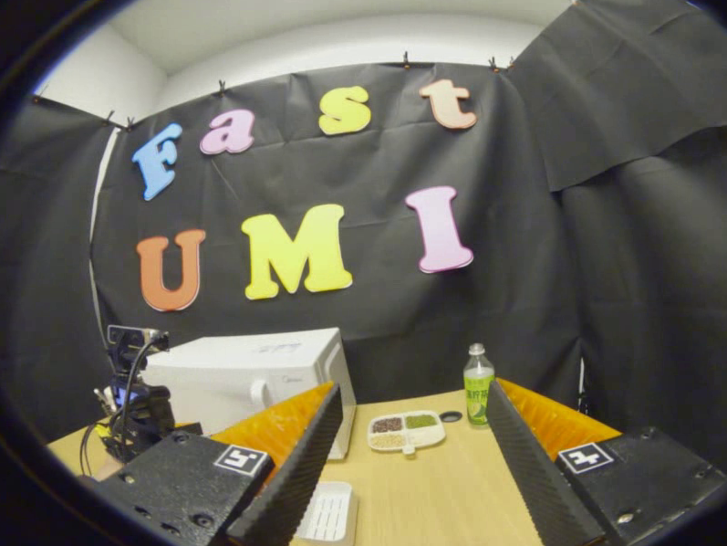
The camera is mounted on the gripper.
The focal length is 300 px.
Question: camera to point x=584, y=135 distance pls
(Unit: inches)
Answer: 22.4 inches

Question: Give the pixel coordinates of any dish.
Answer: x=407, y=431

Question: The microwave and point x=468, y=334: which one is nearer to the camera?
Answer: the microwave

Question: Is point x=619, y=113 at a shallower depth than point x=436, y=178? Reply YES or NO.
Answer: YES

